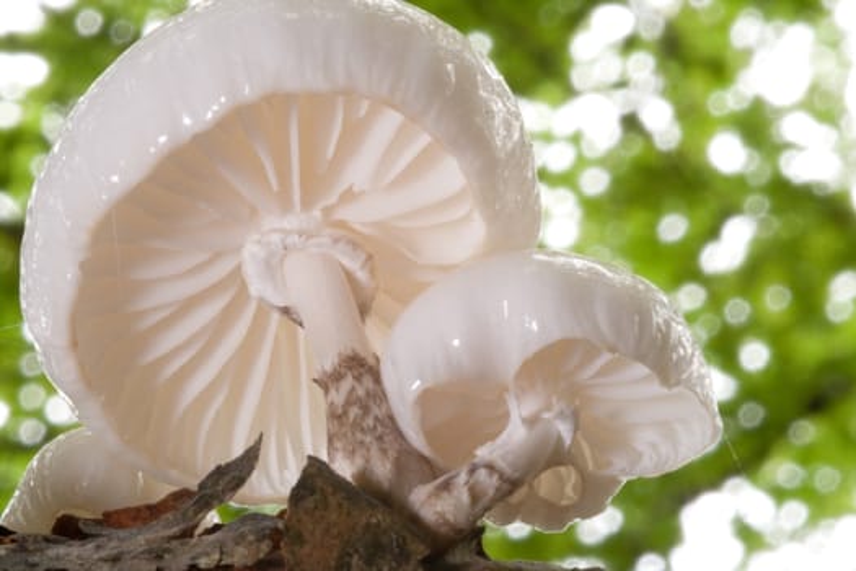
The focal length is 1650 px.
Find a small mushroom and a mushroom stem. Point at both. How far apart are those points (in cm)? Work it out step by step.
Small mushroom: at (545, 389), depth ≈ 16.8 cm
Mushroom stem: at (494, 472), depth ≈ 16.0 cm
Gap across the image ≈ 0.9 cm
Depth gap = 16.8 - 16.0 = 0.8 cm
Straight-line distance = √(gap across the image² + depth gap²) = √(0.9² + 0.8²) = 1.2 cm
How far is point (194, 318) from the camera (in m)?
0.197
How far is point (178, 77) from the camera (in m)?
0.158
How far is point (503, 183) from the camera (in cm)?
17.0
